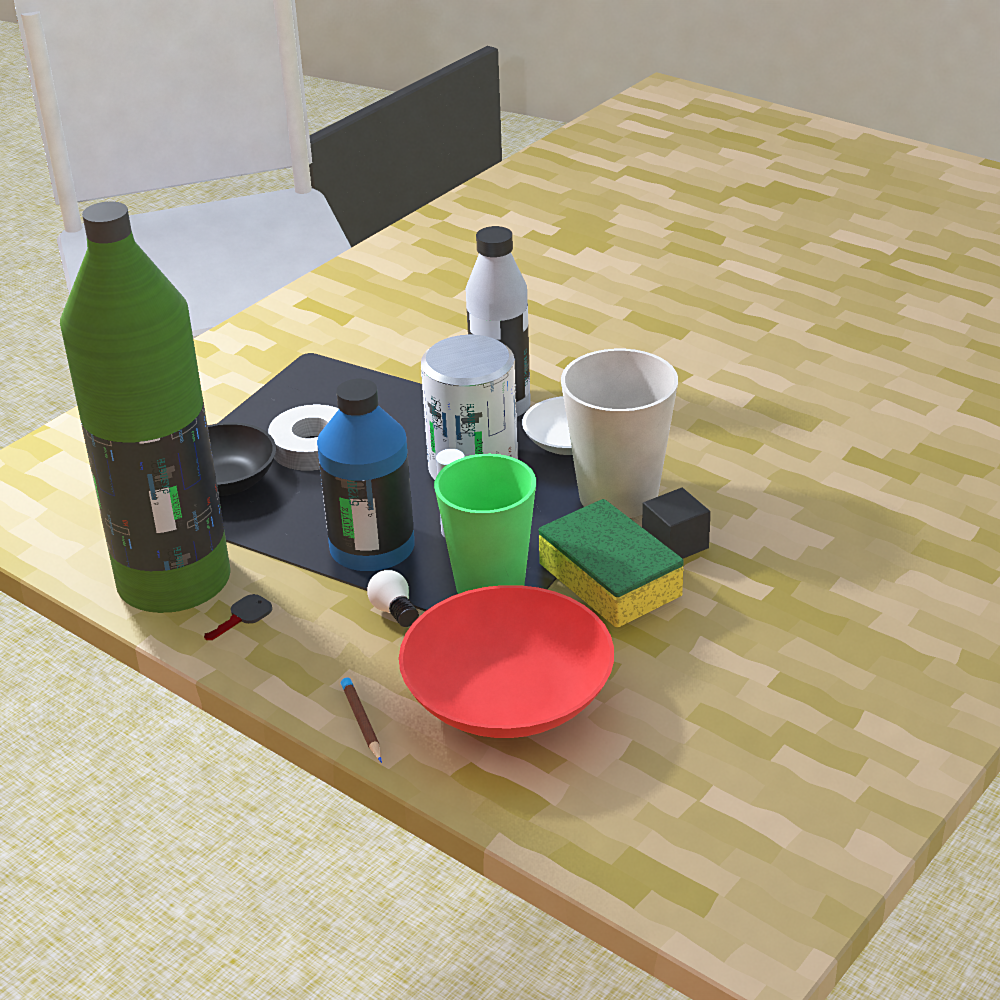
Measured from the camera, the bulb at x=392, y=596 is 4.1 ft away.
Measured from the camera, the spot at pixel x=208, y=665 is 4.1 ft away.
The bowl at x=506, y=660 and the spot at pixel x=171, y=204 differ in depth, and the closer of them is the bowl at x=506, y=660.
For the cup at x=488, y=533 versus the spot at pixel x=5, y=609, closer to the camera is the cup at x=488, y=533.
